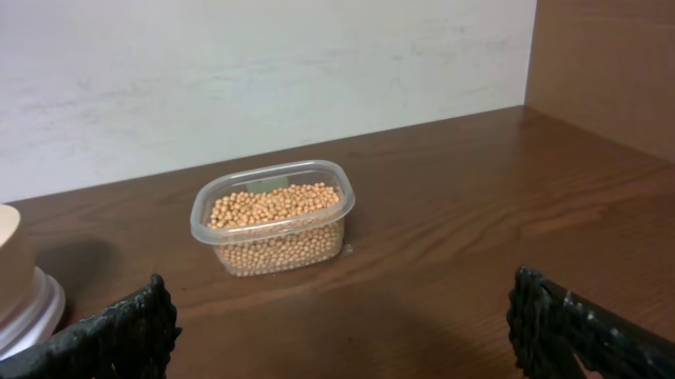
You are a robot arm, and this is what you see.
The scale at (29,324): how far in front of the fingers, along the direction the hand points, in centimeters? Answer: 14.0 cm forward.
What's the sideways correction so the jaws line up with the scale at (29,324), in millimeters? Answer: Best guess: 260 mm to the left.
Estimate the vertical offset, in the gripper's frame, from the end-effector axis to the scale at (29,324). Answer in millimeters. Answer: Go 154 mm down.
